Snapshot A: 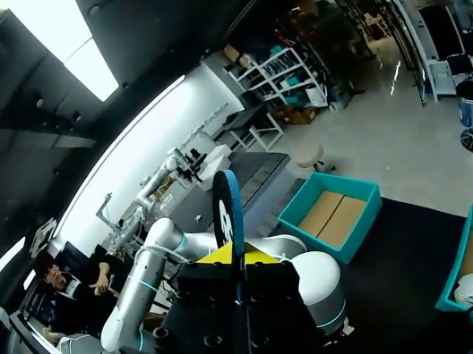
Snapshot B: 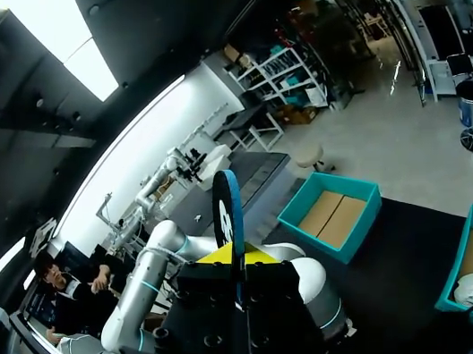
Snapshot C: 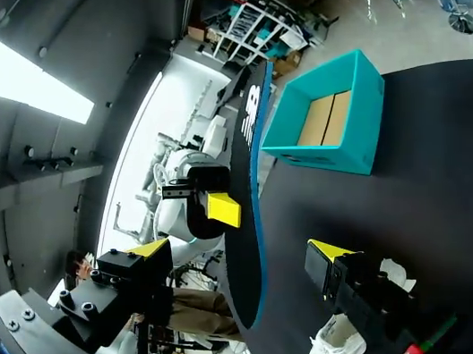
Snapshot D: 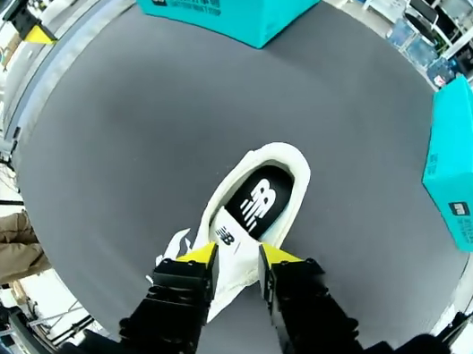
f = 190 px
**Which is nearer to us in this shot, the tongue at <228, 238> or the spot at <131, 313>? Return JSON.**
{"result": "tongue at <228, 238>"}

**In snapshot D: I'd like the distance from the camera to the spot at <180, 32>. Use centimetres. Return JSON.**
{"result_cm": 29}

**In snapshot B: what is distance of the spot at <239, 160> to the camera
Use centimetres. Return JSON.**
{"result_cm": 216}

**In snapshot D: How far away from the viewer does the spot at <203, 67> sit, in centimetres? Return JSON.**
{"result_cm": 28}

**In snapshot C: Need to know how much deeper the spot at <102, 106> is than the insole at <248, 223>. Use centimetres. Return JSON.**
{"result_cm": 321}

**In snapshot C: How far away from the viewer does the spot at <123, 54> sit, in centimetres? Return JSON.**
{"result_cm": 297}

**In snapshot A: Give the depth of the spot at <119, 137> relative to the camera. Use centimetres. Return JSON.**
{"result_cm": 382}

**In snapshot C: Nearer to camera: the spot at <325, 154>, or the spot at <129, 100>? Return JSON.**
{"result": "spot at <325, 154>"}

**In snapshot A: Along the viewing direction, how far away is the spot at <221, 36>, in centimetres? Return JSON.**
{"result_cm": 372}

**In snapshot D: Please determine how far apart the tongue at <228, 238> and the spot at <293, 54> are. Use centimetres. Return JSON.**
{"result_cm": 32}

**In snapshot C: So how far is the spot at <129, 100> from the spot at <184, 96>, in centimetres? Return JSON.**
{"result_cm": 142}

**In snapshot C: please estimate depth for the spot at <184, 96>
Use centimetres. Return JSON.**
{"result_cm": 427}

